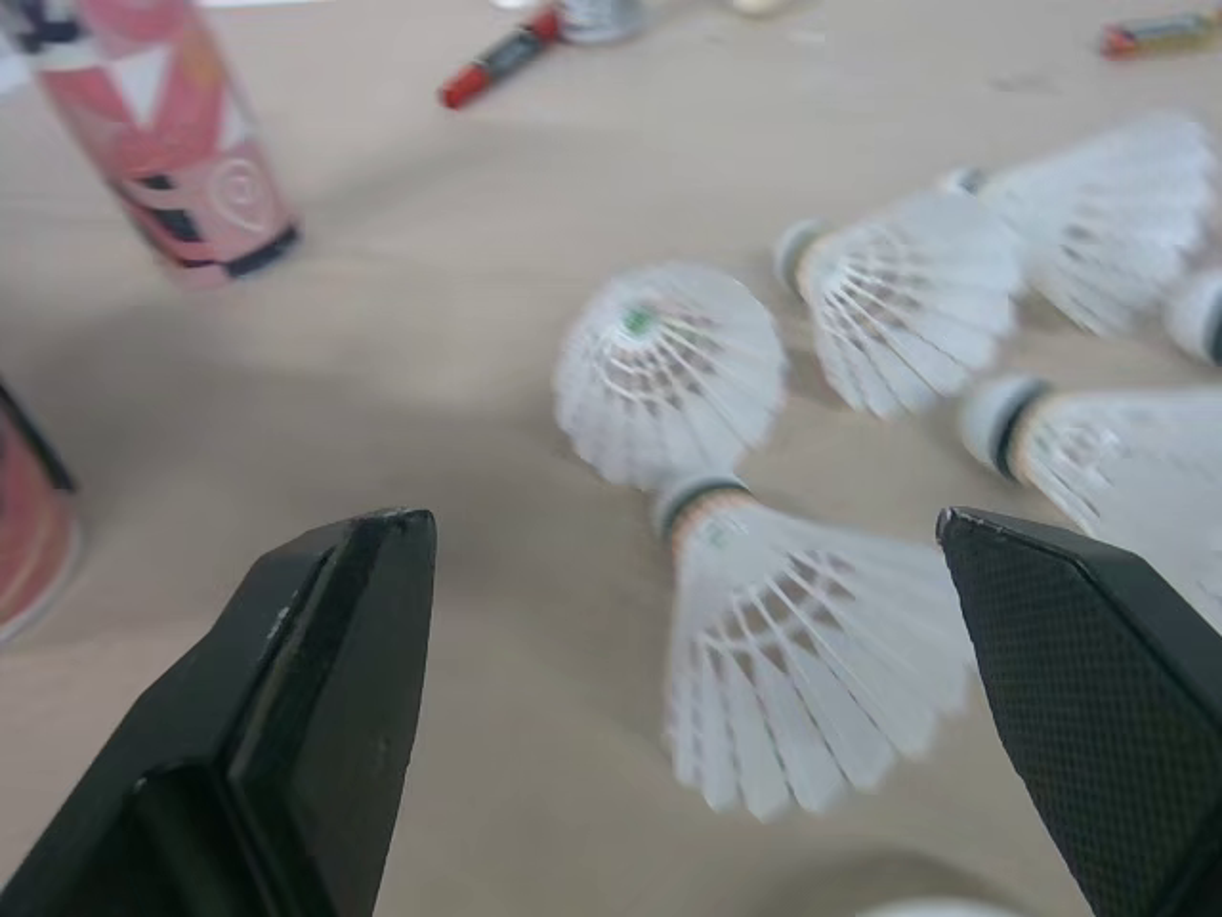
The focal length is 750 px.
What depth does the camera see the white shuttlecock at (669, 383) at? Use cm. 22.9
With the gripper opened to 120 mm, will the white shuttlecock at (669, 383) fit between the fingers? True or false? True
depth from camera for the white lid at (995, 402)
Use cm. 20.6
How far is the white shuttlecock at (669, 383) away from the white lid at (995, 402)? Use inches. 3.6
